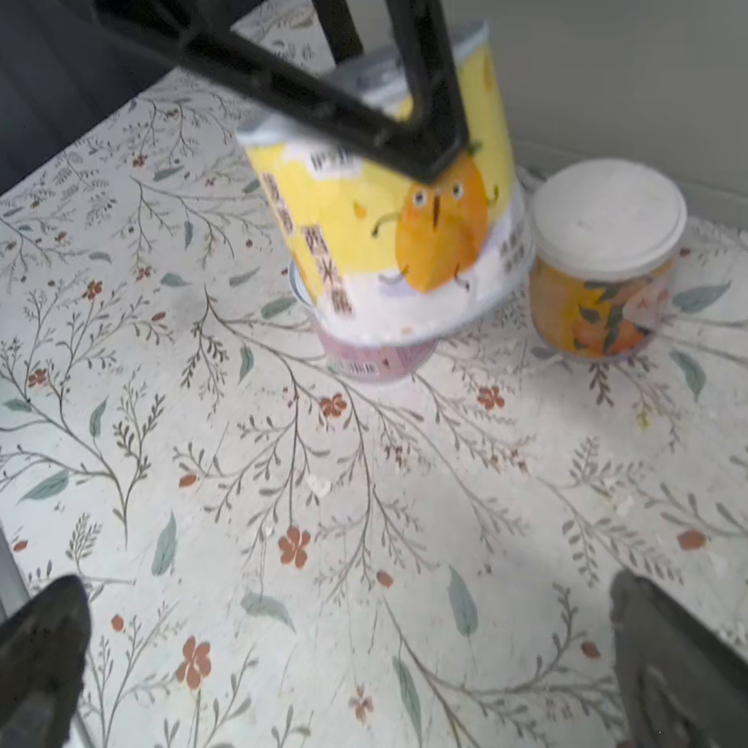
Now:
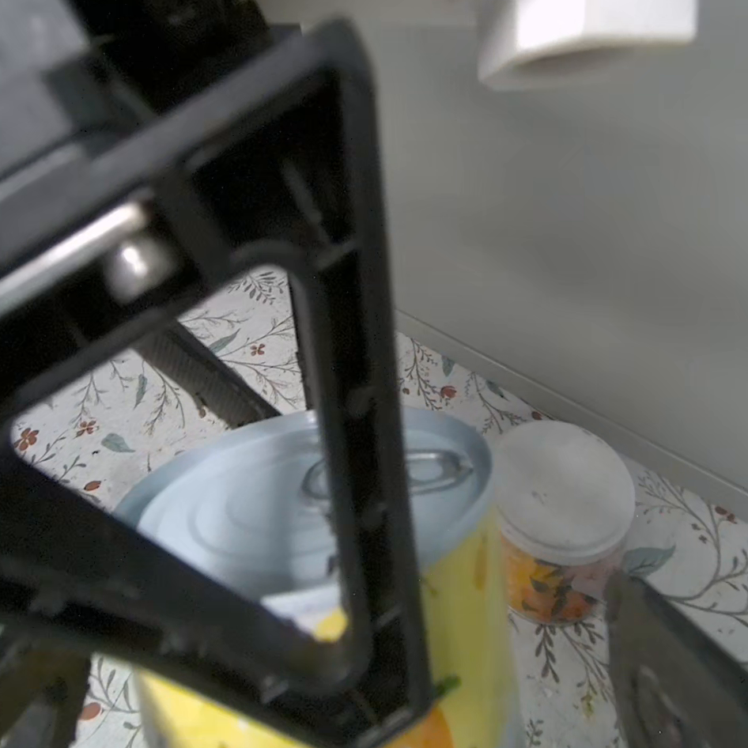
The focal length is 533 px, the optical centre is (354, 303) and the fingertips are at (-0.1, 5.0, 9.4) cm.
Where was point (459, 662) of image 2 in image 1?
[481, 133]
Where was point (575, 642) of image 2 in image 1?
[628, 373]
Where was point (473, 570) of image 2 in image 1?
[483, 76]
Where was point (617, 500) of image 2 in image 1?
[665, 214]
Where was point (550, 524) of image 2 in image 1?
[597, 245]
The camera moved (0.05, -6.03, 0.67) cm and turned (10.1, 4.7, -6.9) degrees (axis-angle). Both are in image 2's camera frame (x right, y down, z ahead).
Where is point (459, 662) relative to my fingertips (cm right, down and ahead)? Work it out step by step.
Match in image 1: (481, 133)
Lens distortion: small
With the camera's turn undone = (481, 133) rotated by (-10.1, -4.7, 6.9) degrees = (445, 247)
Shift in y = 247 − 662 = -415 px
Pixels from centre = 247 − 303 = -56 px
Depth = (focal length × move down − pixels from centre × move ahead) / shift = (533 × (-6.03) − (-56) × 0.67) / (-415) = (-3213.99 − (-37.52)) / (-415) = -3176.47 / (-415) = 7.7 cm
Right of the camera ≈ 1.5 cm
Down from the camera ≈ 4.8 cm
Offset = (right, down, depth) − fingertips = (1.5, 4.8, 7.7) − (-0.1, 5.0, 9.4) = (1.6, -0.2, -1.7) cm
Between the fingers? yes
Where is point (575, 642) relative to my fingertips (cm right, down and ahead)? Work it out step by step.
Match in image 1: (628, 373)
Lens distortion: small, but non-square pixels can throw off triangulation
Estimated depth ≈ 26.2 cm
Right of the camera ≈ 10.9 cm
Down from the camera ≈ 15.7 cm
Offset = (right, down, depth) − fingertips = (10.9, 15.7, 26.2) − (-0.1, 5.0, 9.4) = (11.0, 10.7, 16.8) cm
Between the fingers? no
